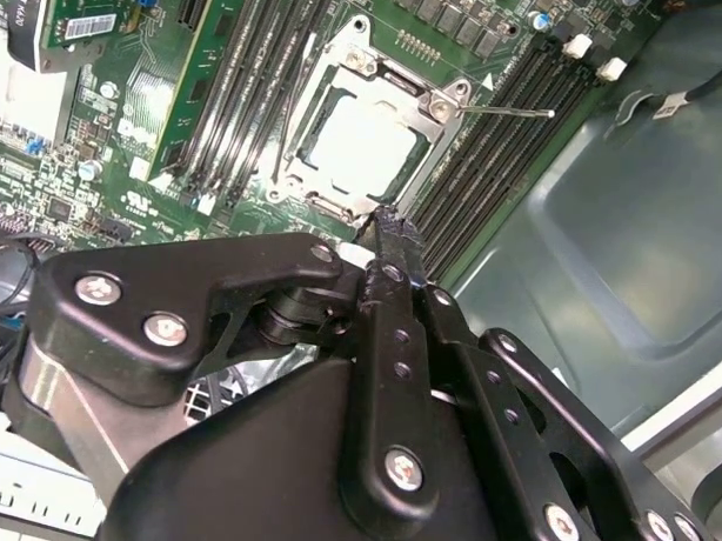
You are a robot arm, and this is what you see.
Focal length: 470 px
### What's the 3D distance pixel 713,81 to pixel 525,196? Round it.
10 cm

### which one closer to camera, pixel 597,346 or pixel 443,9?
Pixel 597,346

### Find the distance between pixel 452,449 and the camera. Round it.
8 cm

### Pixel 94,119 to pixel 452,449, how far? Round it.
24 cm

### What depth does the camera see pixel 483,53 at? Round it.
21 cm

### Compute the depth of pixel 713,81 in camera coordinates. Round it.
17 cm

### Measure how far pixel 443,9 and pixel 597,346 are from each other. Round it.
15 cm

